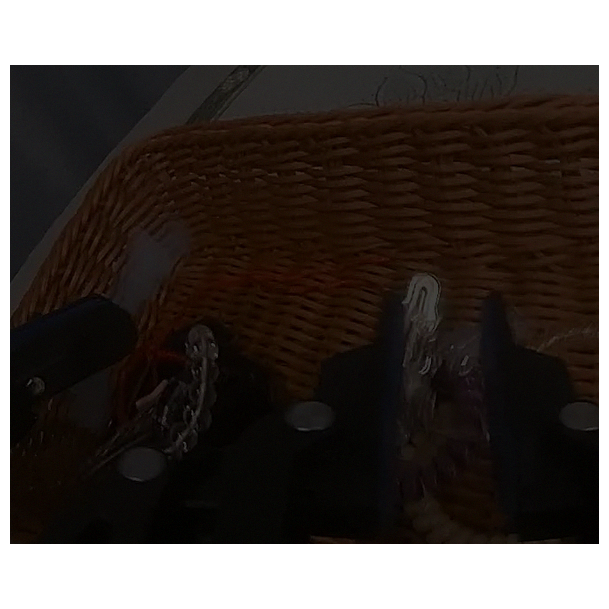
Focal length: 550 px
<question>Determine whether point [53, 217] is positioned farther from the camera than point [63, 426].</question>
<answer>Yes.</answer>
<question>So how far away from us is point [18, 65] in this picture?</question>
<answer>Approximately 0.446 metres.</answer>
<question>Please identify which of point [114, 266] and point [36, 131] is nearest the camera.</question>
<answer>Point [114, 266].</answer>
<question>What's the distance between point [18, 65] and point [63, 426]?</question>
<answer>Approximately 0.394 metres.</answer>
